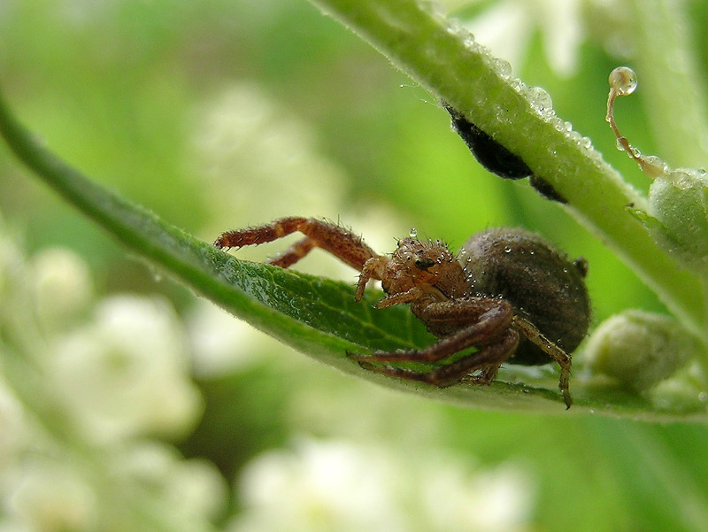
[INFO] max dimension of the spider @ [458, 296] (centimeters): 1
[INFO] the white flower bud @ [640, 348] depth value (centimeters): 3
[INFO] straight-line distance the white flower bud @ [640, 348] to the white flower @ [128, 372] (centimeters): 2
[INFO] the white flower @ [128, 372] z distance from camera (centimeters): 4
